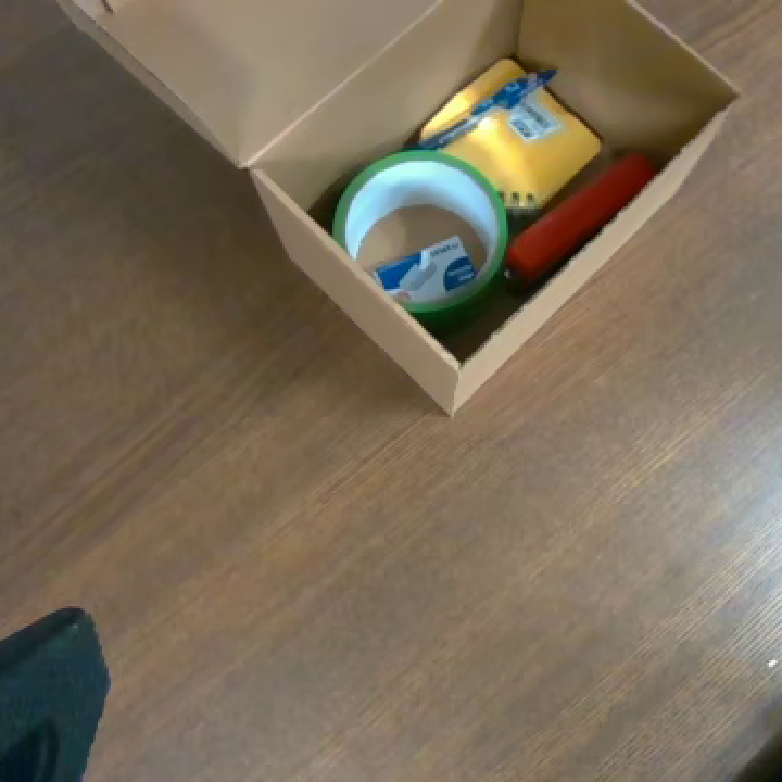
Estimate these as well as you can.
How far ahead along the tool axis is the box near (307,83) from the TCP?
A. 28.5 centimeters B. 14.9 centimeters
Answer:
A
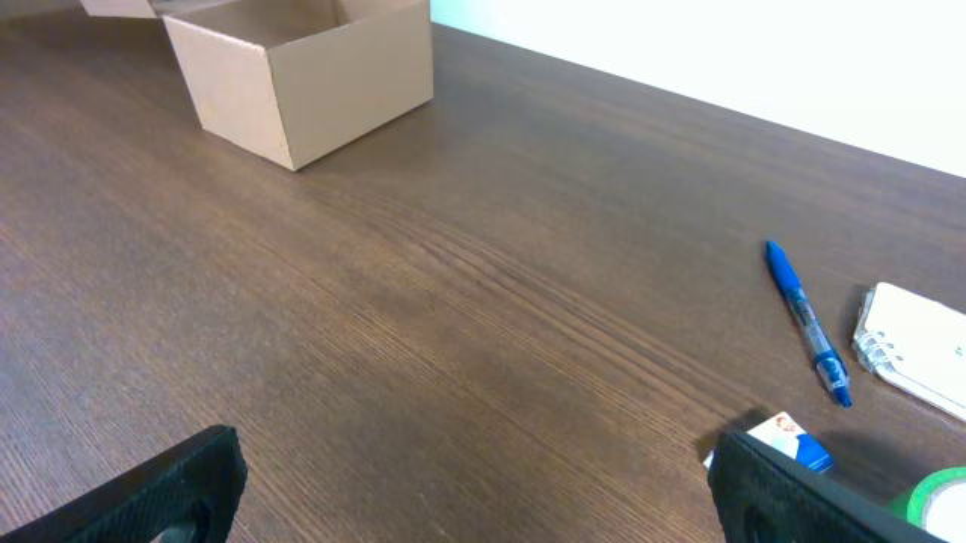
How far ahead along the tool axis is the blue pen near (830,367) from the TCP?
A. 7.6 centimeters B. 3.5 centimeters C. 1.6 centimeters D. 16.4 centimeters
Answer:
D
